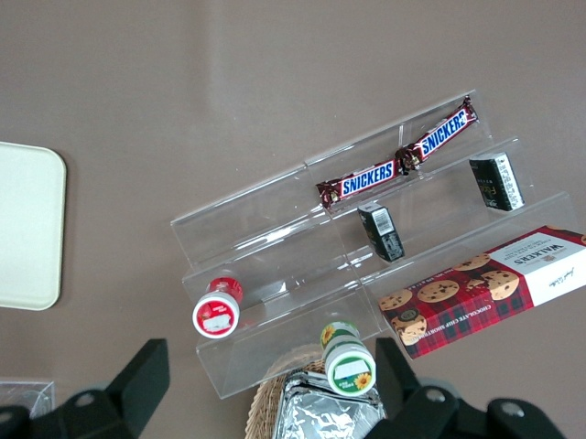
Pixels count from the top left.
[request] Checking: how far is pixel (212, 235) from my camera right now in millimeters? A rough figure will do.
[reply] Roughly 571 mm
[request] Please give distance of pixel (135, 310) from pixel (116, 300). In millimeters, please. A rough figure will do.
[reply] Roughly 32 mm
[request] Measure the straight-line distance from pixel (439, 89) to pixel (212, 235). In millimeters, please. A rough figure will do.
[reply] Roughly 422 mm
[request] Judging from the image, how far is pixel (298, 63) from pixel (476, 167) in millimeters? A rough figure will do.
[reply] Roughly 298 mm
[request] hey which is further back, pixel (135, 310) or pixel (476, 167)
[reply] Pixel (135, 310)
